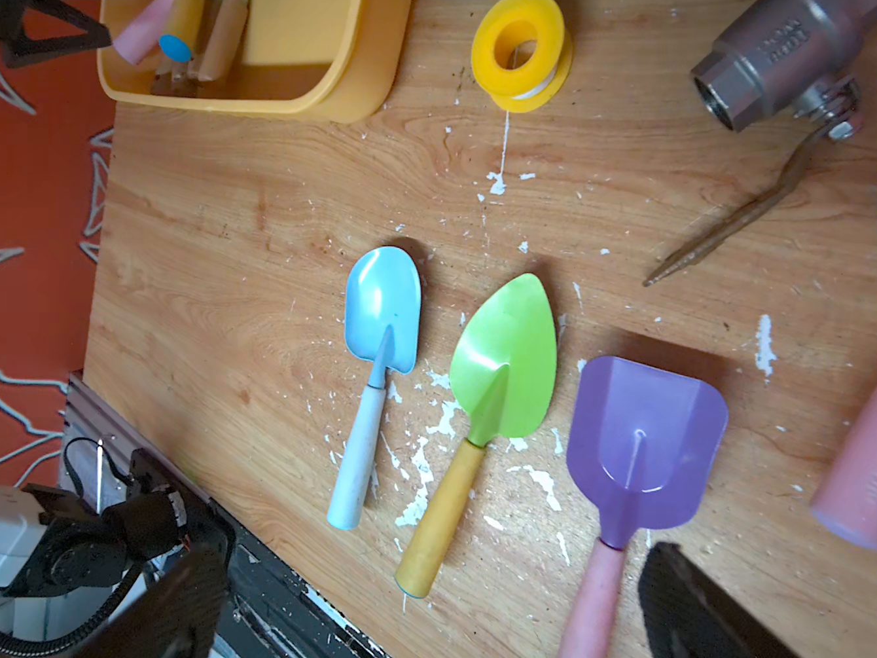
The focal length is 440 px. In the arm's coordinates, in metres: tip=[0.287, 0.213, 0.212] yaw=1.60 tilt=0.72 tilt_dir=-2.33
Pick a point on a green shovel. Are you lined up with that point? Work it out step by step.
Green shovel: pixel (505, 351)
Going straight down, the gripper lands at: (605, 423)
Offset right in the picture ≈ -0.064 m
Offset up in the picture ≈ 0.036 m
Picture right, in the arm's axes = (cos(yaw), sin(yaw)) = (cos(1.60), sin(1.60)) = (-0.029, 1.000)
Picture up, in the arm's axes = (-sin(yaw), cos(yaw)) = (-1.000, -0.029)
Move = offset right × picture right + offset up × picture up = -0.064 × (-0.029, 1.000) + 0.036 × (-1.000, -0.029) = (-0.034, -0.065) m
Goal = tip + move = (0.287, 0.213) + (-0.034, -0.065) = (0.253, 0.148) m
Distance to move = √((-0.034)² + (-0.065)²) = 0.073 m
Lined up (within 0.02 m)? 0.073 ≥ 0.02, so no
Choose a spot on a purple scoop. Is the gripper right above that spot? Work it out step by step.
Purple scoop: pixel (649, 416)
Going straight down, the gripper lands at: (605, 423)
Offset right in the picture ≈ 0.022 m
Offset up in the picture ≈ 0.005 m
Picture right, in the arm's axes = (cos(yaw), sin(yaw)) = (cos(1.60), sin(1.60)) = (-0.029, 1.000)
Picture up, in the arm's axes = (-sin(yaw), cos(yaw)) = (-1.000, -0.029)
Move = offset right × picture right + offset up × picture up = 0.022 × (-0.029, 1.000) + 0.005 × (-1.000, -0.029) = (-0.006, 0.022) m
Goal = tip + move = (0.287, 0.213) + (-0.006, 0.022) = (0.281, 0.235) m
Distance to move = √((-0.006)² + 0.022²) = 0.023 m
Lined up (within 0.02 m)? 0.023 ≥ 0.02, so no
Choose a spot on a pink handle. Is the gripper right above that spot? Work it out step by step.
Pink handle: pixel (859, 501)
Going straight down, the gripper lands at: (605, 423)
Offset right in the picture ≈ 0.102 m
Offset up in the picture ≈ -0.016 m
Picture right, in the arm's axes = (cos(yaw), sin(yaw)) = (cos(1.60), sin(1.60)) = (-0.029, 1.000)
Picture up, in the arm's axes = (-sin(yaw), cos(yaw)) = (-1.000, -0.029)
Move = offset right × picture right + offset up × picture up = 0.102 × (-0.029, 1.000) + (-0.016) × (-1.000, -0.029) = (0.013, 0.102) m
Goal = tip + move = (0.287, 0.213) + (0.013, 0.102) = (0.300, 0.315) m
Distance to move = √(0.013² + 0.102²) = 0.103 m
Lined up (within 0.02 m)? 0.103 ≥ 0.02, so no
